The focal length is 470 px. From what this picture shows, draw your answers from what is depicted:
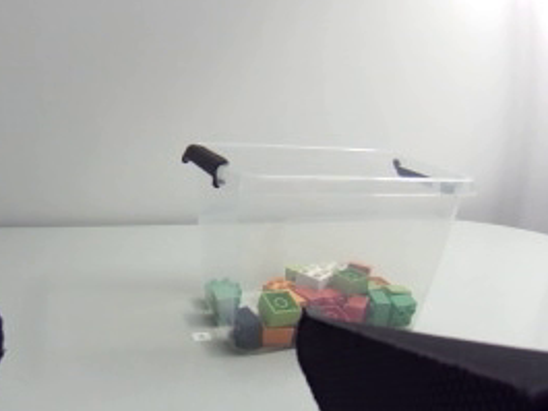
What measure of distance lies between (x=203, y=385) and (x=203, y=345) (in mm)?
64

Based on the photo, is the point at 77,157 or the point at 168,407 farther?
the point at 77,157

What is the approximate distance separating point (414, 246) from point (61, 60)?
1.919 feet

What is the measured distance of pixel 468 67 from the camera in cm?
101.2

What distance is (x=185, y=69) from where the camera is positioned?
75.2 cm

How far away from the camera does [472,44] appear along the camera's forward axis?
100.3cm

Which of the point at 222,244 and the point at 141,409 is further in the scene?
the point at 222,244

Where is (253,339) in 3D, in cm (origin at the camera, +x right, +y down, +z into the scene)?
(-1.6, 12.7, 43.3)

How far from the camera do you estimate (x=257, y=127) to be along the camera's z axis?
833 mm

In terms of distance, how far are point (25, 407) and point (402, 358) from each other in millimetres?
339

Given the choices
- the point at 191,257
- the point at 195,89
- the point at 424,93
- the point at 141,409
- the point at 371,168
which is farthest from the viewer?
the point at 424,93

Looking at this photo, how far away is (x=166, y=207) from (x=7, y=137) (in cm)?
30.1

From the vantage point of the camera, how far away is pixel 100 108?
0.713m

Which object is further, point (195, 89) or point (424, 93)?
point (424, 93)

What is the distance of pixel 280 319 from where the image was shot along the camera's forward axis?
437 mm

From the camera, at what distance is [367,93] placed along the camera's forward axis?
35.85 inches

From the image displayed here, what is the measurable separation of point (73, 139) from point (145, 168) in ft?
0.436

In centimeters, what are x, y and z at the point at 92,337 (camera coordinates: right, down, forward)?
(-17.4, 13.3, 42.3)

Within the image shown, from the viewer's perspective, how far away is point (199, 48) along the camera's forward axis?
0.753 meters

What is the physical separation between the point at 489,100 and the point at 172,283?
909 mm

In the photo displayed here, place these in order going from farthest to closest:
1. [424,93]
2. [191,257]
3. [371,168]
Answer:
[424,93] > [191,257] > [371,168]

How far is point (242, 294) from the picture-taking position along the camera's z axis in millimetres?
412

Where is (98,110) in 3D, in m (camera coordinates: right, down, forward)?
(-0.281, -0.157, 0.712)
